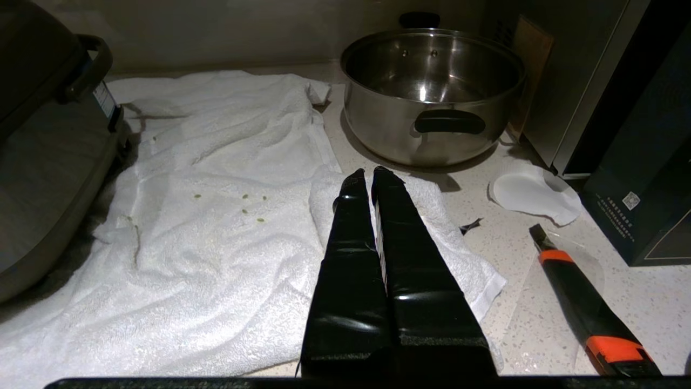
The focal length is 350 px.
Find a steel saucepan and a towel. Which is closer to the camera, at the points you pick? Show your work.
Steel saucepan: at (435, 85), depth ~ 58.8 cm
Towel: at (181, 303), depth ~ 33.6 cm
Depths: 33.6 < 58.8
Closer: towel
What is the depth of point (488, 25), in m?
0.610
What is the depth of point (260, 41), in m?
0.647
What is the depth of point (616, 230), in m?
0.398
